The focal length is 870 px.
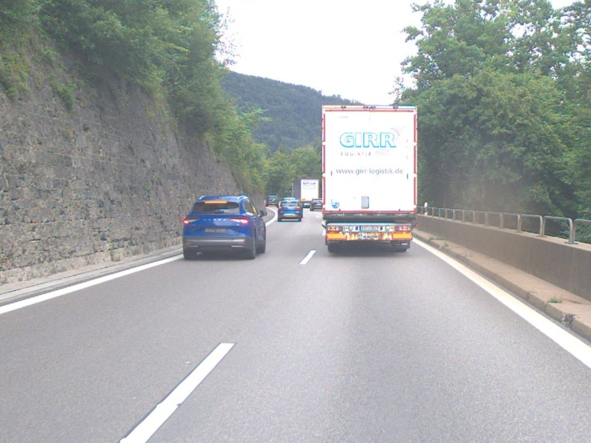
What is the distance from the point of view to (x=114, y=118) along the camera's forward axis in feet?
81.3

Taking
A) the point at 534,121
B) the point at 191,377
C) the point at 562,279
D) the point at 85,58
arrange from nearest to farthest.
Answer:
the point at 191,377 → the point at 562,279 → the point at 85,58 → the point at 534,121

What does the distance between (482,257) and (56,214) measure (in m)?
9.90

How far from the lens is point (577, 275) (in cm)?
1314

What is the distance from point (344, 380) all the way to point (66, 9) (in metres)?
17.3

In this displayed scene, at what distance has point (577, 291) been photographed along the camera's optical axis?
13106mm

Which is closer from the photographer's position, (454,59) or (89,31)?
(89,31)

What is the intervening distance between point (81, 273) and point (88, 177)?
3.27 metres

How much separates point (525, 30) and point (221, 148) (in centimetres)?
3254

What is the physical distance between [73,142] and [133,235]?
3753mm

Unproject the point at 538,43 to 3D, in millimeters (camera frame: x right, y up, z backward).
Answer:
(17961, 12575, -63178)

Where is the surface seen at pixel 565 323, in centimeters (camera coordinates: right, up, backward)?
(338, -123, -1073)

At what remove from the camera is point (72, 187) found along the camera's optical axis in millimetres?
19879

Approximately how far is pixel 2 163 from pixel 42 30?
4800mm

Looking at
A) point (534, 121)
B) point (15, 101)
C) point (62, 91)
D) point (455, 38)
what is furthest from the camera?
point (455, 38)

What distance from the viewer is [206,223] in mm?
21590

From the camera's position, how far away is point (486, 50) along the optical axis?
2610 inches

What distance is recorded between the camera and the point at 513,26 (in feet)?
222

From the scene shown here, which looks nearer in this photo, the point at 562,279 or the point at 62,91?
the point at 562,279

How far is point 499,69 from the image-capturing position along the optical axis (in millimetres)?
62034

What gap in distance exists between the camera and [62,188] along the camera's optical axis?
752 inches

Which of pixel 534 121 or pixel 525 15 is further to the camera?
pixel 525 15

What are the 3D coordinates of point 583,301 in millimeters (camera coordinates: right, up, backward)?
(4070, -1084, -12082)
